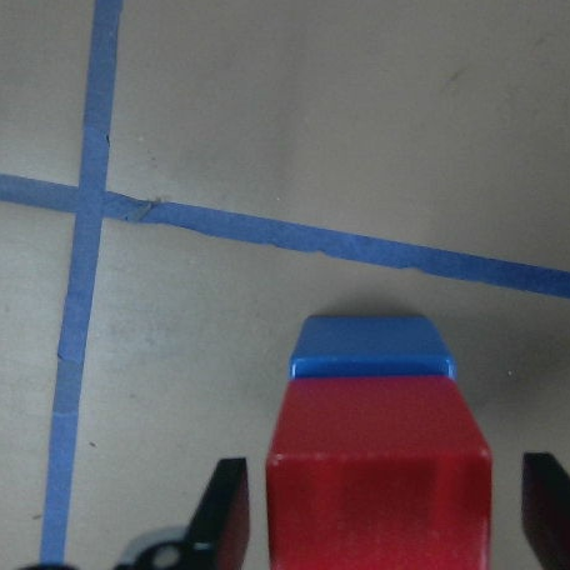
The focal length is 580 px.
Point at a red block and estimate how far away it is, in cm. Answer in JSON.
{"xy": [378, 469], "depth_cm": 12.9}
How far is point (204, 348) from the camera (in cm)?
22.2
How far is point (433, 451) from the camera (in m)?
0.129
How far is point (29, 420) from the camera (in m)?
0.228
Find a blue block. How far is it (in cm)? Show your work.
Location: (373, 348)
Edges: (295, 347), (446, 347)
Size in the image = 446 - 295 = 151 px
True size ≈ 4.7 cm
Distance = focal length · true size / size in the image = 580 · 4.7 / 151 = 18.1 cm
